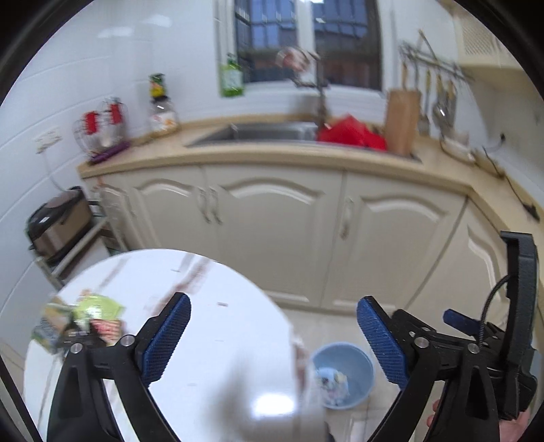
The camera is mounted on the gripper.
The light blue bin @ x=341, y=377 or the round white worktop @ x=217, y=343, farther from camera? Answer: the light blue bin
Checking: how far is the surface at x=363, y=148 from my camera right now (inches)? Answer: 24.9 inches
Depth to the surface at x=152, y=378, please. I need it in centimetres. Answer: 6.1 centimetres
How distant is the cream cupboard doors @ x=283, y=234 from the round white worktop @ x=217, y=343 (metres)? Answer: 0.573 metres
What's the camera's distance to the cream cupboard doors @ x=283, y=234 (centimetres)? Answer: 80.5 centimetres
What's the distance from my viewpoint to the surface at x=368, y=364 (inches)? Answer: 28.4 inches
